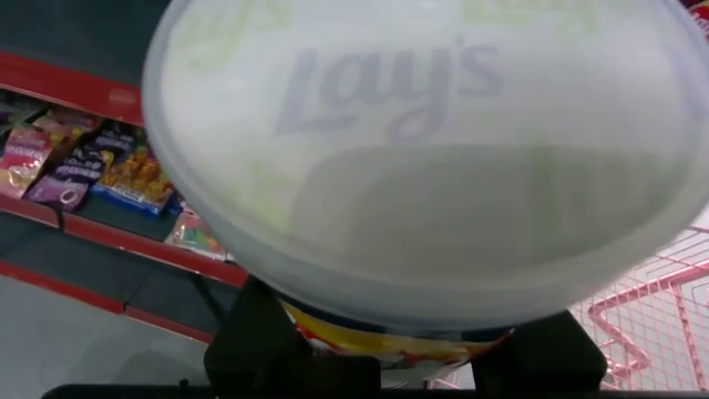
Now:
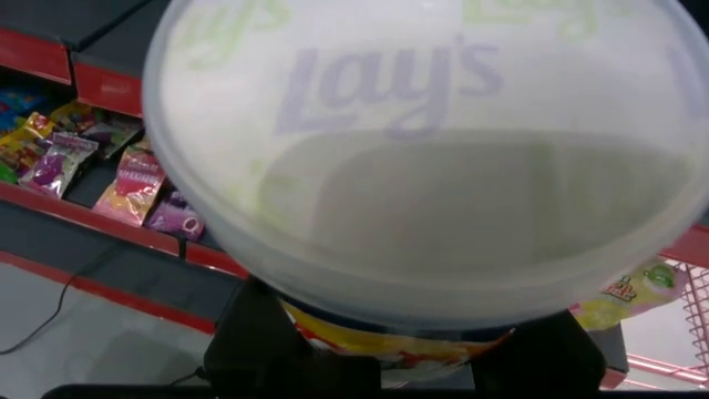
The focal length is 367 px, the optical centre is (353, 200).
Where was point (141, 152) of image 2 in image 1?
[30, 129]
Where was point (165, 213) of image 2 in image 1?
[46, 185]
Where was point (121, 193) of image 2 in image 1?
[4, 167]
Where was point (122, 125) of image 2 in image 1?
[24, 106]
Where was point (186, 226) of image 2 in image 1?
[63, 197]
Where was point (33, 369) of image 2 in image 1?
out of view
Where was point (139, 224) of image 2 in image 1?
[19, 196]
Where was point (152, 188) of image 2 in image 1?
[36, 162]
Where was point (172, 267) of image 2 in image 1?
[89, 249]
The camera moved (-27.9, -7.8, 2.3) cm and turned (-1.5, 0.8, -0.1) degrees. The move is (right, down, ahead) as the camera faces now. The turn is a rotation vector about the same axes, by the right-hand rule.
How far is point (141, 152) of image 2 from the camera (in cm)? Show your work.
In image 1: (30, 129)
Lens distortion: small
With the camera's turn undone = (30, 129) rotated by (1.5, -0.8, 0.1) degrees = (19, 117)
Parallax in x = 19 - 141 = -122 px
Pixels from centre = 19 - 353 = -334 px
Depth = (focal length * move right - pixels from centre * move ahead) / parallax = (367 * (-27.9) - (-334) * 2.3) / (-122) = (-10239.3 - (-768.2)) / (-122) = -9471.1 / (-122) = 77.6 cm
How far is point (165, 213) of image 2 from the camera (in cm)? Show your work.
In image 1: (46, 185)
Lens distortion: small
With the camera's turn undone = (46, 185) rotated by (1.5, -0.8, 0.1) degrees = (37, 175)
Parallax in x = 37 - 165 = -128 px
Pixels from centre = 37 - 353 = -316 px
Depth = (focal length * move right - pixels from centre * move ahead) / parallax = (367 * (-27.9) - (-316) * 2.3) / (-128) = (-10239.3 - (-726.8)) / (-128) = -9512.5 / (-128) = 74.3 cm
